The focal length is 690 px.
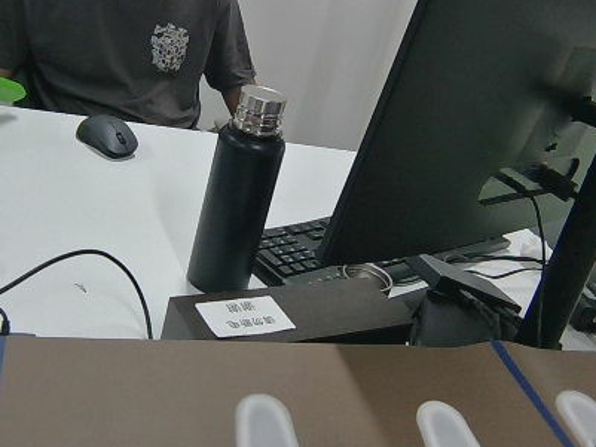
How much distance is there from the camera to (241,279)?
2.457 feet

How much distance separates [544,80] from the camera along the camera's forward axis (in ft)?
2.045

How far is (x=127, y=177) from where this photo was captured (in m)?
0.939

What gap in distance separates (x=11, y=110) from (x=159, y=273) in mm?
463

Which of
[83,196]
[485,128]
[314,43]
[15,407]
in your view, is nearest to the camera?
[15,407]

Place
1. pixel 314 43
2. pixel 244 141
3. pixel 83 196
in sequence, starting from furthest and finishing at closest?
pixel 314 43, pixel 83 196, pixel 244 141

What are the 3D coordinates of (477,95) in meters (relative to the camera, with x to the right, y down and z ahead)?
(0.149, -0.106, 0.574)

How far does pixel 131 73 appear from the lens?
52.31 inches

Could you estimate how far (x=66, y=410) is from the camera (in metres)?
0.416

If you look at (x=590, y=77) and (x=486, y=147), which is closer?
(x=486, y=147)

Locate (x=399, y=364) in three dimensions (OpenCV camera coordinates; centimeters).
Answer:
(7.8, 11.0, 54.8)

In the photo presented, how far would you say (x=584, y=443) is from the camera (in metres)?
0.272

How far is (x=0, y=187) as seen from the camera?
0.825 meters

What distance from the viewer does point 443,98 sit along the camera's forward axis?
0.549 m

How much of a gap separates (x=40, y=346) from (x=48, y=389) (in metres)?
0.041

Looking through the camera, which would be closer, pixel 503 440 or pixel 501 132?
pixel 503 440

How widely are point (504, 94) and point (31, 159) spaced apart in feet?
2.054

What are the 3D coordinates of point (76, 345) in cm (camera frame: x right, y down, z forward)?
(-15.1, 8.3, 46.9)

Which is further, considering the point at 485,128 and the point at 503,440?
the point at 485,128

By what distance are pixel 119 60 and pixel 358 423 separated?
3.359ft

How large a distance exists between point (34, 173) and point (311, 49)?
1.737 meters

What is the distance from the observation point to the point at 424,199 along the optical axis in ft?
2.027

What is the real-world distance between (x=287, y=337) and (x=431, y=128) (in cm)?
21.6
